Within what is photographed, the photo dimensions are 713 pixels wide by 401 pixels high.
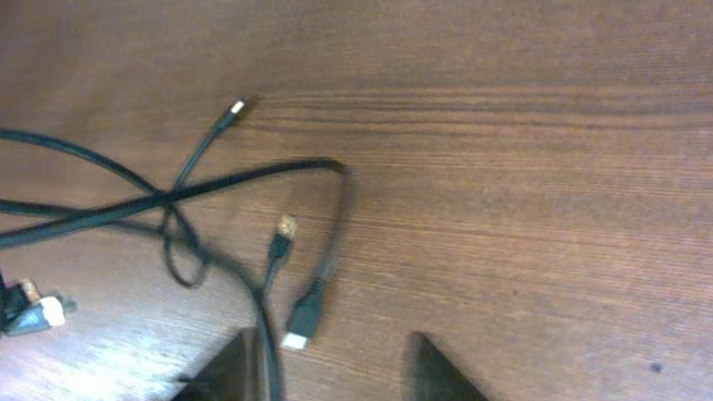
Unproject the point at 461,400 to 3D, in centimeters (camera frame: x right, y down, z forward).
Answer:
(1.6, 3.1, 6.3)

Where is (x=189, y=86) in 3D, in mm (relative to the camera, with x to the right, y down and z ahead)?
(-165, -113, 397)

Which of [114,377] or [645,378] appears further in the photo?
[114,377]

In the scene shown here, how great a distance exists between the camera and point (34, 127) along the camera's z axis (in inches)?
18.73

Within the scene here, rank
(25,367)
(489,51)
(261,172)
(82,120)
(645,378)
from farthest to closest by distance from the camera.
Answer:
(82,120)
(25,367)
(261,172)
(489,51)
(645,378)

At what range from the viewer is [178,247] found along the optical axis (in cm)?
35.8

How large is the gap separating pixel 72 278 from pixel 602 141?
18.72 inches

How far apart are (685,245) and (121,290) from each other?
429mm

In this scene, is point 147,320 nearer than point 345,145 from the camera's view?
No

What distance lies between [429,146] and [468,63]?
0.07 m

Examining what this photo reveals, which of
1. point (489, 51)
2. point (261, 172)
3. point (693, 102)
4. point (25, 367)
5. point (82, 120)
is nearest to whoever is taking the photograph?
point (693, 102)

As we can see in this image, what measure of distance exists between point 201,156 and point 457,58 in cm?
23.6

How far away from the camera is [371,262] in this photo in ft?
0.96

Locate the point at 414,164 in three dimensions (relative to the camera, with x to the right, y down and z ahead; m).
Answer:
(0.041, -0.026, 0.299)

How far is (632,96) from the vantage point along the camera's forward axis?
260mm

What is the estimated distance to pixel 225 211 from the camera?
0.35 metres

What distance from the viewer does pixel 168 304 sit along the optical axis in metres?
0.35

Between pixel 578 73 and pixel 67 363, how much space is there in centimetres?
49.7

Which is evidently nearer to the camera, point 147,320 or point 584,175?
point 584,175

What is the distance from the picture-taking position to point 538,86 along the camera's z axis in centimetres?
28.1

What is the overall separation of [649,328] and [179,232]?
1.140ft

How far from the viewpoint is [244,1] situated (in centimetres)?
39.6

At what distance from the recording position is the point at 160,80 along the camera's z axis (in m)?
0.41
